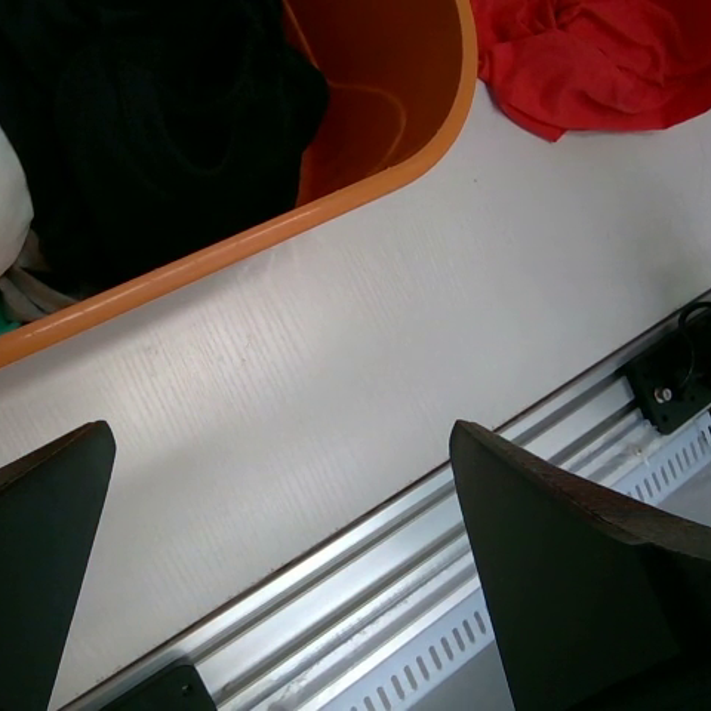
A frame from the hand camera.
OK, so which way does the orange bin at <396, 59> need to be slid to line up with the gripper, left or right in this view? Left.
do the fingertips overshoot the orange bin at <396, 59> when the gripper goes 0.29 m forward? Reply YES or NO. YES.
